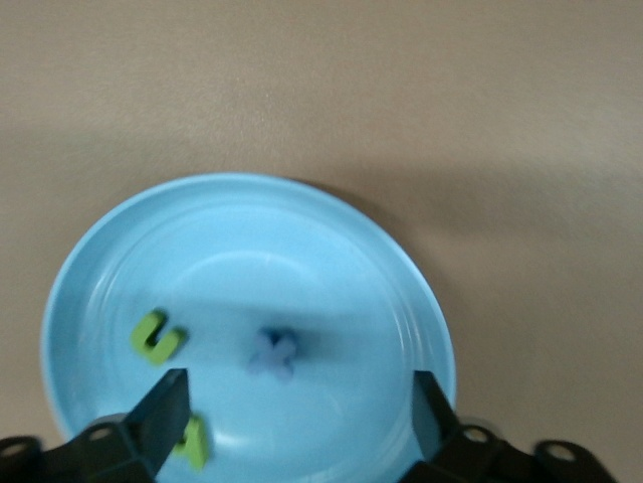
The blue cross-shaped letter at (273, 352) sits 198 mm from the camera.
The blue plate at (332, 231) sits 185 mm from the camera.
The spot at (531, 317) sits 198 mm from the camera.
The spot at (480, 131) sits 181 mm from the camera.
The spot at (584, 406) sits 206 mm from the camera.
